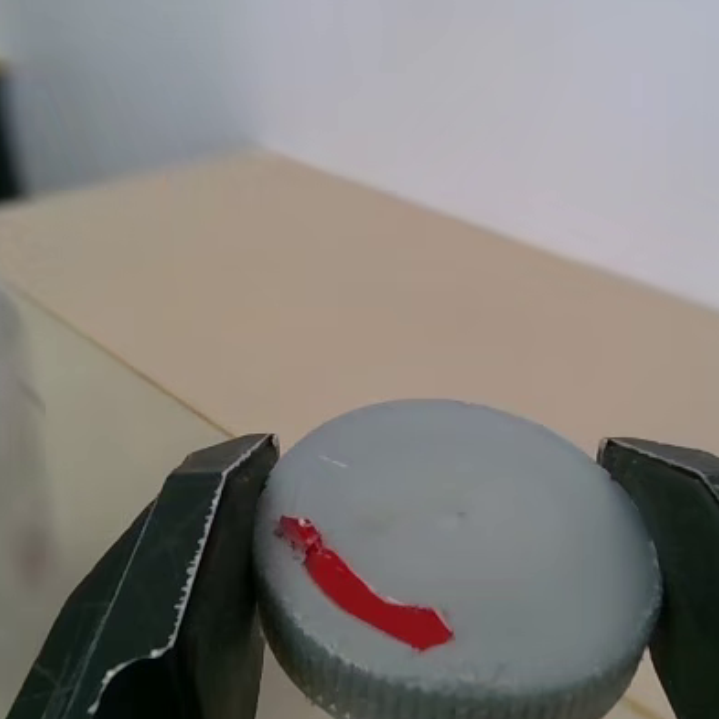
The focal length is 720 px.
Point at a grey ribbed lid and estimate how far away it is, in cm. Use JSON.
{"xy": [460, 505], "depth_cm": 8.6}
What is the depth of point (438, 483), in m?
0.089
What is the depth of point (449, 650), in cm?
6.9
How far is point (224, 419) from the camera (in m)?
0.397
